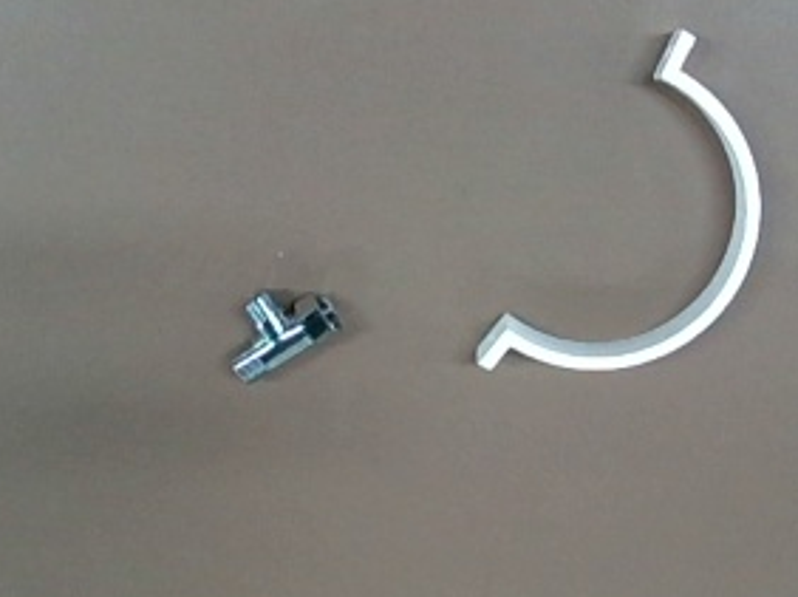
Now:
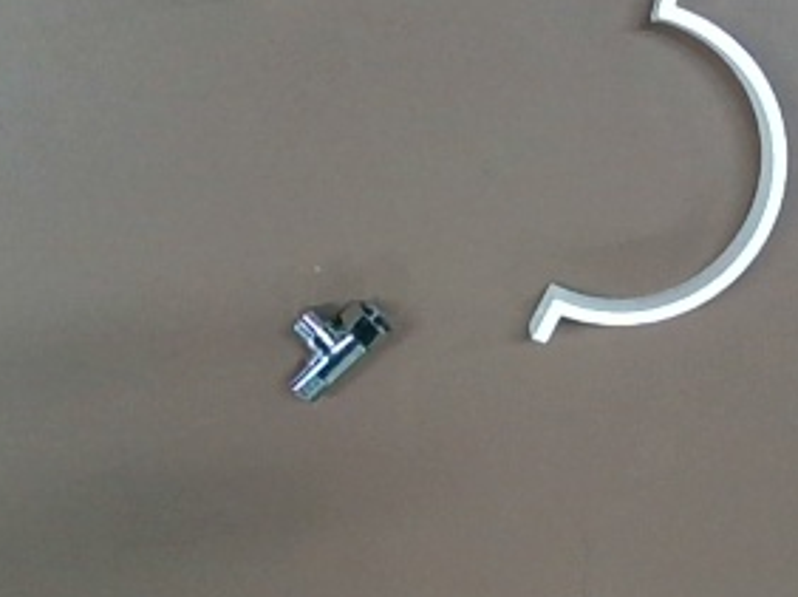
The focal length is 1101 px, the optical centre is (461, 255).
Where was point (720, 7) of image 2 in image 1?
[721, 79]
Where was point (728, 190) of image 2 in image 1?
[694, 257]
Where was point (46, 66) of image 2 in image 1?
[50, 1]
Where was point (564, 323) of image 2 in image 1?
[511, 355]
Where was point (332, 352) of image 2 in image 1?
[279, 338]
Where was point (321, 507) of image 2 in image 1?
[237, 487]
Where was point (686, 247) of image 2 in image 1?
[643, 303]
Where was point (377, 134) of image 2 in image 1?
[366, 134]
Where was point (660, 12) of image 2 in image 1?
[664, 73]
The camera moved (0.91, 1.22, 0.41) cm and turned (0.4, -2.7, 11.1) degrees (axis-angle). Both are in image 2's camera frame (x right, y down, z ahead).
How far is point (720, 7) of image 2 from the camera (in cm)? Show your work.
Match in image 1: (721, 79)
Lens distortion: small
Without the rotation = (721, 79) rotated by (-0.4, 2.7, -11.1) degrees = (737, 33)
Disparity in y = 33 - 7 = 26 px
Pixels from centre = 33 - 255 = -222 px
Depth = (focal length * move down - pixels from centre * move ahead) / disparity = (1101 * 1.22 - (-222) * 0.41) / 26 = (1343.22 - (-91.02)) / 26 = 1434.24 / 26 = 55.2 cm
